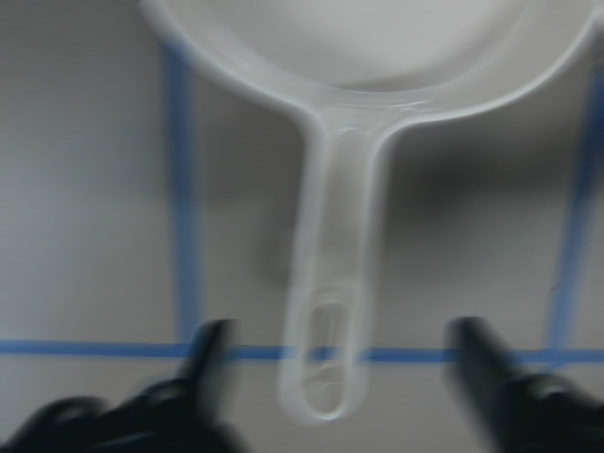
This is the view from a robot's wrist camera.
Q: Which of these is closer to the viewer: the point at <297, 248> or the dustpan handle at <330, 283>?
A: The dustpan handle at <330, 283>
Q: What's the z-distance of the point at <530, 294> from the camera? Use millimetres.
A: 276 millimeters
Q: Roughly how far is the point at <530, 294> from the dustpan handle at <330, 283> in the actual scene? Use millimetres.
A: 152 millimeters
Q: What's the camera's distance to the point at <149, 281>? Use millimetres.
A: 274 millimeters
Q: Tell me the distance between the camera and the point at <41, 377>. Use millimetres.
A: 290 millimeters
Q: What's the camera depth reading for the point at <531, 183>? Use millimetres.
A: 259 millimeters
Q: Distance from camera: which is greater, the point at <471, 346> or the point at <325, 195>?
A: The point at <325, 195>
